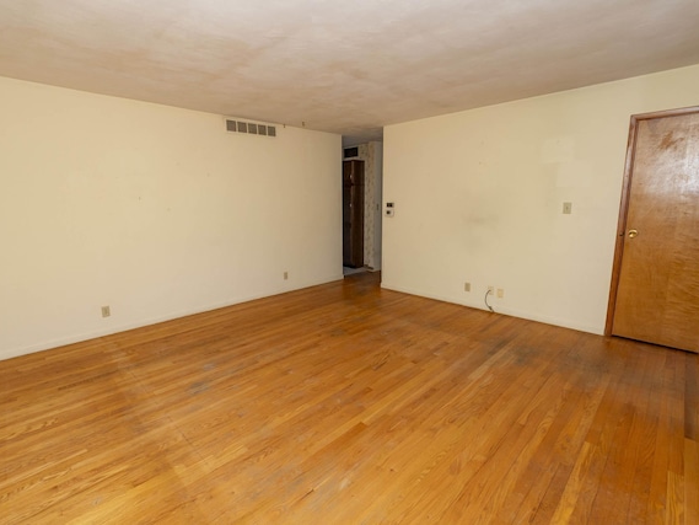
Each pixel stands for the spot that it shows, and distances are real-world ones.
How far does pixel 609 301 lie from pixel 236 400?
11.6 ft

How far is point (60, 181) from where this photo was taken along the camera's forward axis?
10.4 ft

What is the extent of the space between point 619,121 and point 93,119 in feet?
16.1

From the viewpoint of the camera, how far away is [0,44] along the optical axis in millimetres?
2216

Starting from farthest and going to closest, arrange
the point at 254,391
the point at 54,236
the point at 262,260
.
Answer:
the point at 262,260, the point at 54,236, the point at 254,391

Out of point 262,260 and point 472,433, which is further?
point 262,260

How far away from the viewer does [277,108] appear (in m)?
3.92

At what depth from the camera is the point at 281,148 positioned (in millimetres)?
4869

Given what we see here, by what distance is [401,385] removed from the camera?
262 centimetres

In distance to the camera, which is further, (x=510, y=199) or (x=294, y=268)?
(x=294, y=268)

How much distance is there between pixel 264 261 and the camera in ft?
16.1

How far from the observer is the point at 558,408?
2342 millimetres

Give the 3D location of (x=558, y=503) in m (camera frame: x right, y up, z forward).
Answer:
(0.96, -1.10, 1.62)

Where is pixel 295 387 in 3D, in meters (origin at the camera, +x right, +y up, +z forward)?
(-0.40, -0.93, 2.58)

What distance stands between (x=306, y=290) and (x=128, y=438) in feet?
11.1

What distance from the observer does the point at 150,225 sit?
12.4 feet

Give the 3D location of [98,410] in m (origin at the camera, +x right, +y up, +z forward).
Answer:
(-1.70, -1.00, 2.32)

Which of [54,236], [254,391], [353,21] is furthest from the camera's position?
[54,236]

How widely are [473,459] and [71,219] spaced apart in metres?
3.88

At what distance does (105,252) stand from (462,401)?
3614 mm

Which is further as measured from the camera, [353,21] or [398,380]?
[398,380]

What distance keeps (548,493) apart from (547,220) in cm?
283

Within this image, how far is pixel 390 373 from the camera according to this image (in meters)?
2.80
